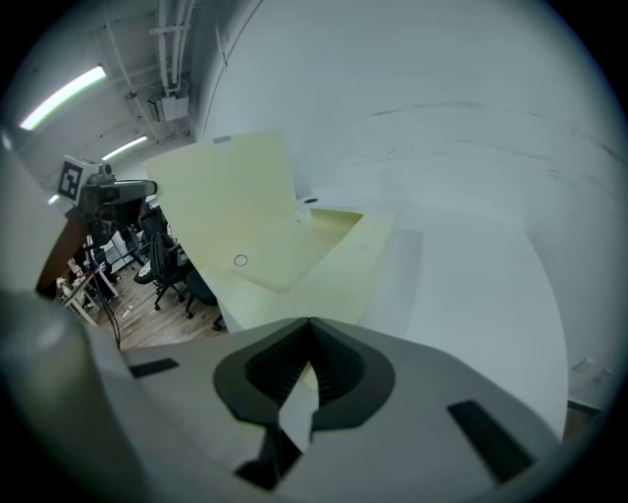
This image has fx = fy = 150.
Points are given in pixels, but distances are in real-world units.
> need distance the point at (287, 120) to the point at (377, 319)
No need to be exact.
Best guess: 96 cm.
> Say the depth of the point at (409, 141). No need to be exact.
36 cm, roughly.
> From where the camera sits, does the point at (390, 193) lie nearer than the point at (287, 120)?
yes
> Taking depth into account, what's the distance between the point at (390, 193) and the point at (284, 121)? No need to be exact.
Approximately 72 cm.
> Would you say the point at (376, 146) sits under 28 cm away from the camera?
no
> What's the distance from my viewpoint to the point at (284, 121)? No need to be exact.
Roughly 69 cm from the viewpoint.
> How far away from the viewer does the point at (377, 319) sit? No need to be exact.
The point at (377, 319) sits about 17 cm away.
